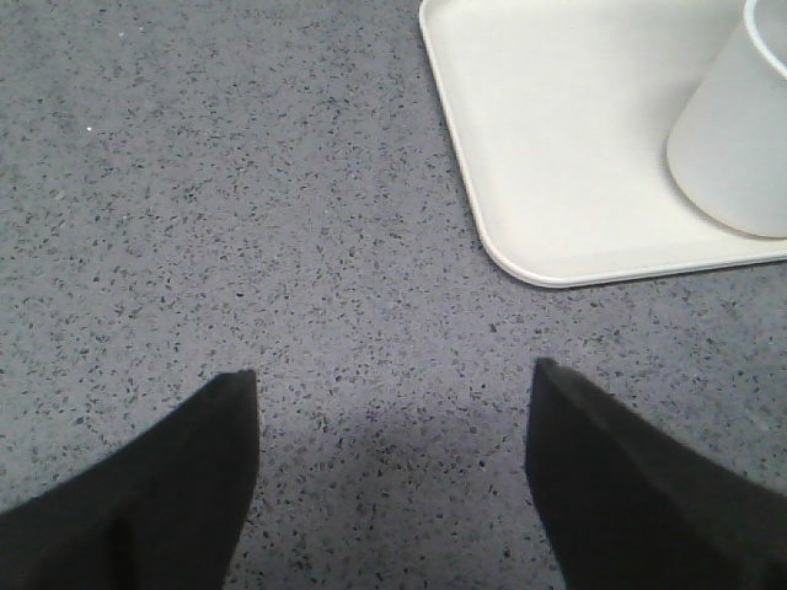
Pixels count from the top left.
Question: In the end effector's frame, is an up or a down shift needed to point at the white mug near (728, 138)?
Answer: Up.

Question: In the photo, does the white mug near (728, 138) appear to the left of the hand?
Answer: No.

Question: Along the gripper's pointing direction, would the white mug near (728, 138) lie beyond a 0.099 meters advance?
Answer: Yes.

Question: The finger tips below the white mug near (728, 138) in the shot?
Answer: Yes.

